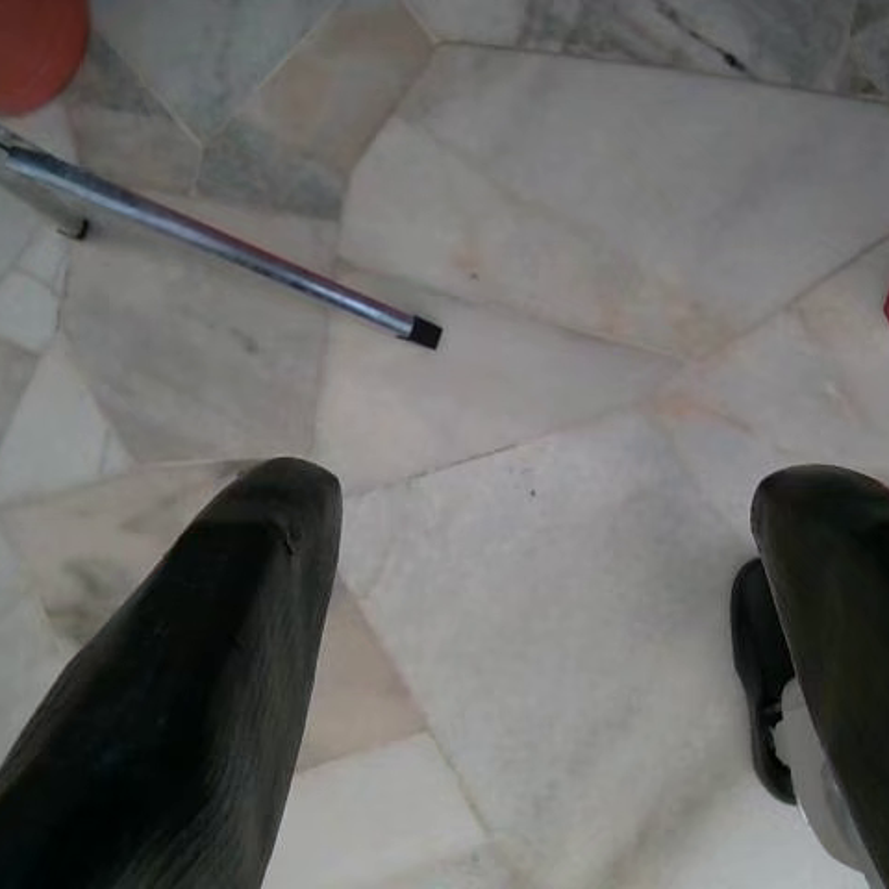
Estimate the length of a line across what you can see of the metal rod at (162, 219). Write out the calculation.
Real size ≈ 34.2 cm
Endpoints: (7, 153), (439, 338)
Size in the image = √((439 - 7)² + (338 - 153)²) = 470 px
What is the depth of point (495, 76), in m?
0.686
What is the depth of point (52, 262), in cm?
77.3
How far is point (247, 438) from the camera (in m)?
0.709
